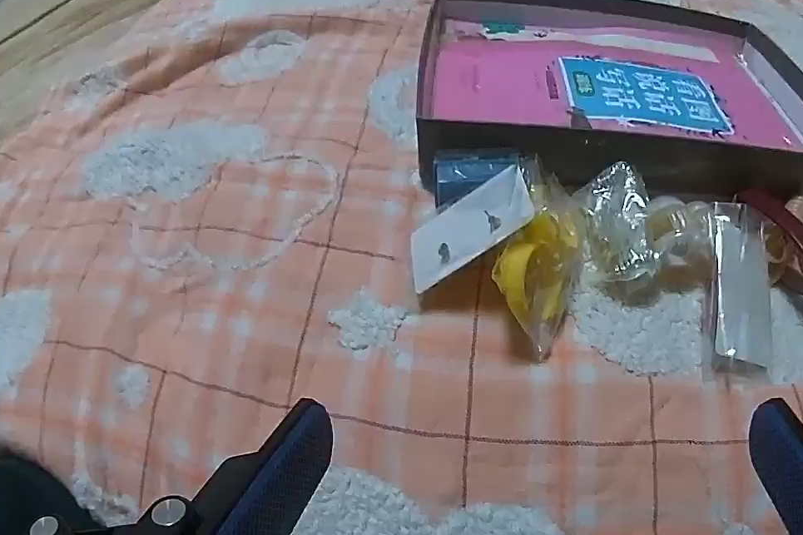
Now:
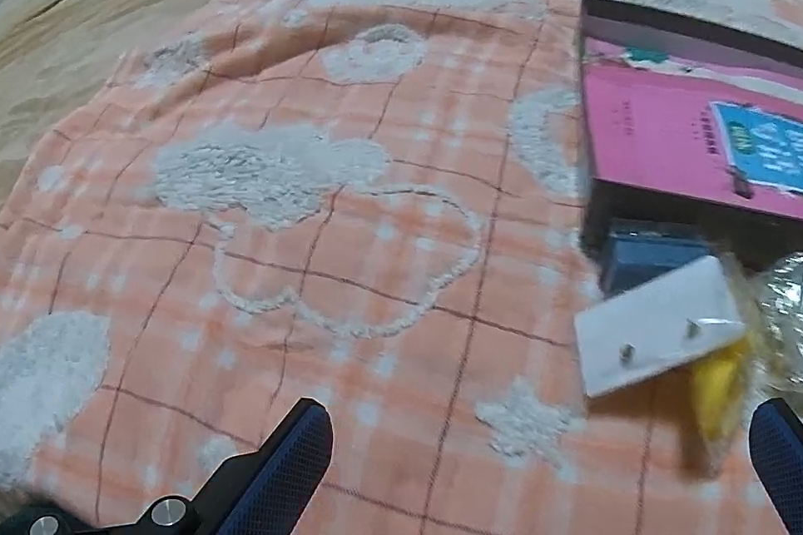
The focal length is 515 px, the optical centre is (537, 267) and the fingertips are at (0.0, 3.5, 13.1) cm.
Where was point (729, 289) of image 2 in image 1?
[529, 188]
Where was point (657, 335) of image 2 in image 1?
[466, 232]
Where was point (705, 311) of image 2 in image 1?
[504, 206]
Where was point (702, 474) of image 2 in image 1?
[530, 359]
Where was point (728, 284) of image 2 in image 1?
[529, 184]
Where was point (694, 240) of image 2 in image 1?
[508, 158]
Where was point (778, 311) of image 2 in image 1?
[602, 215]
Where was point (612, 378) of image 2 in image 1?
[435, 275]
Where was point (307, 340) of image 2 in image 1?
[199, 280]
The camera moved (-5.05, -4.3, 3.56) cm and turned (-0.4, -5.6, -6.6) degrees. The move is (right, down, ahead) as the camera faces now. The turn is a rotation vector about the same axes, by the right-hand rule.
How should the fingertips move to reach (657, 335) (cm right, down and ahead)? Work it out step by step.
Same point in image 1: (466, 232)
Lens distortion: small
Without the rotation = (466, 232) rotated by (0.4, 5.6, 6.6) degrees = (521, 224)
Parallax in x = 521 - 657 = -136 px
Pixels from centre = 521 - 537 = -16 px
Depth = (focal length × move right - pixels from centre × move ahead) / parallax = (515 × (-5.05) - (-16) × 3.56) / (-136) = (-2600.75 - (-56.96)) / (-136) = -2543.79 / (-136) = 18.7 cm
Right of the camera = (x - centre x) × depth / focal length = (657 - 537) × 18.7 / 515 = 4.4 cm
Down from the camera = (y - centre y) × depth / focal length = (335 - 267) × 18.7 / 515 = 2.5 cm
Offset = (right, down, depth) - fingertips = (4.4, 2.5, 18.7) - (0.0, 3.5, 13.1) = (4.4, -1.0, 5.6) cm
Is that point where the fingertips would close? no
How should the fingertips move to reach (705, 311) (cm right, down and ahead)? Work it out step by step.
Same point in image 1: (504, 206)
Lens distortion: small
Without the rotation = (504, 206) rotated by (0.4, 5.6, 6.6) degrees = (562, 202)
Parallax in x = 562 - 705 = -143 px
Pixels from centre = 562 - 537 = 25 px
Depth = (focal length × move right - pixels from centre × move ahead) / parallax = (515 × (-5.05) - 25 × 3.56) / (-143) = (-2600.75 - 89) / (-143) = -2689.75 / (-143) = 18.8 cm
Right of the camera ≈ 6.4 cm
Down from the camera ≈ 1.7 cm
Offset = (right, down, depth) - fingertips = (6.4, 1.7, 18.8) - (0.0, 3.5, 13.1) = (6.4, -1.8, 5.7) cm
Is that point where the fingertips would close? no
